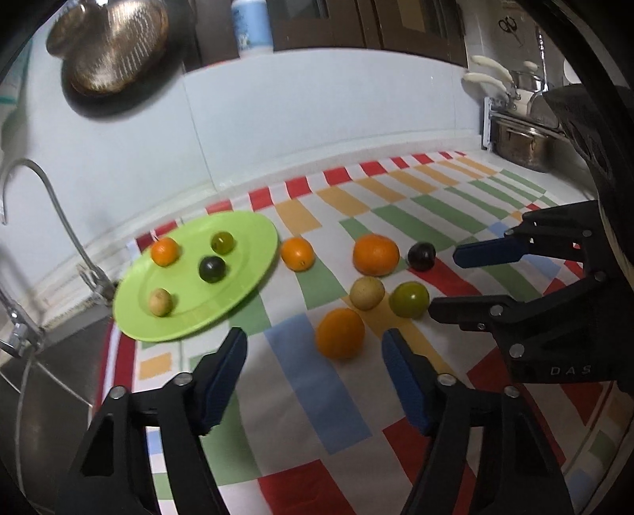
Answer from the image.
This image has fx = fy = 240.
Can you tell me if the round orange @ x=296, y=252 is narrow enough for a gripper that opens to 1 cm? Answer yes or no. -> No
In this photo, with respect to the tan round fruit @ x=368, y=290, does the green plate @ x=201, y=303 appear left or right? -> Left
What is the camera-frame offset (left/right, up/down, forward/back) of the round orange @ x=296, y=252 relative to the green plate @ x=201, y=303? [centimetres] No need to be exact. -> Right: 9 cm, up: 5 cm, forward: 1 cm
